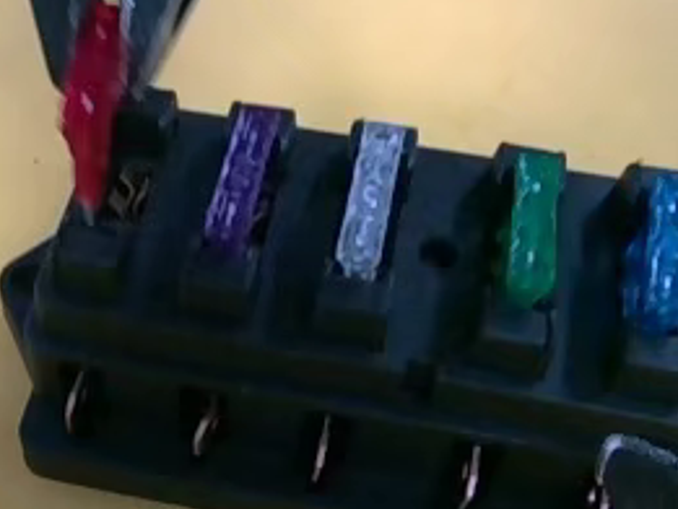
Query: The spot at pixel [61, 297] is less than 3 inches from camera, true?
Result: nope
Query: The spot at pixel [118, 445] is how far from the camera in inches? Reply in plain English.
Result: Depth: 4.9 inches.
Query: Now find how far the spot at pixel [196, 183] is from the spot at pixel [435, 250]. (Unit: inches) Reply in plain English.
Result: Roughly 1.2 inches.
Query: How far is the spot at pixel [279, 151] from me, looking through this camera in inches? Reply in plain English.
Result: Approximately 5.0 inches.
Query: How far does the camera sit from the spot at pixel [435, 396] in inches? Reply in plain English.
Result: 4.6 inches from the camera.
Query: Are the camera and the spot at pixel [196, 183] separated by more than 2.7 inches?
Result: yep
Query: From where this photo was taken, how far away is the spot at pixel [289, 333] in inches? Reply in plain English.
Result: It's about 4.6 inches away.
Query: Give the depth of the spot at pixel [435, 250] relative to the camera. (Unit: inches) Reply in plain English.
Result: Somewhere near 5.1 inches.
